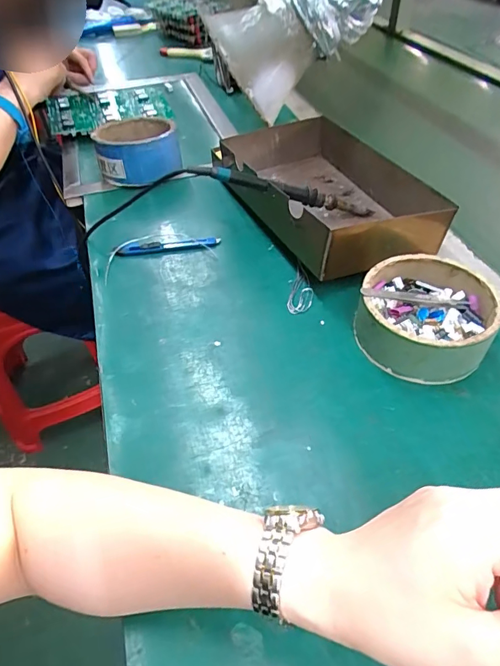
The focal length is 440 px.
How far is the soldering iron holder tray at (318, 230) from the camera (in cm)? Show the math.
Endpoints: (252, 132), (436, 254)
Actual span ~ 27.2 cm
Apparent span = sqrt((436 - 252)**2 + (254 - 132)**2) = 221 px
Distance = focal length * actual span / apparent span = 440 * 27.2 / 221 = 54.2 cm
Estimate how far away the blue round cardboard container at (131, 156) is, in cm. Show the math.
Endpoints: (95, 152), (181, 152)
Actual span ~ 13.2 cm
Apparent span = 181 - 95 = 86 px
Distance = focal length * actual span / apparent span = 440 * 13.2 / 86 = 67.5 cm
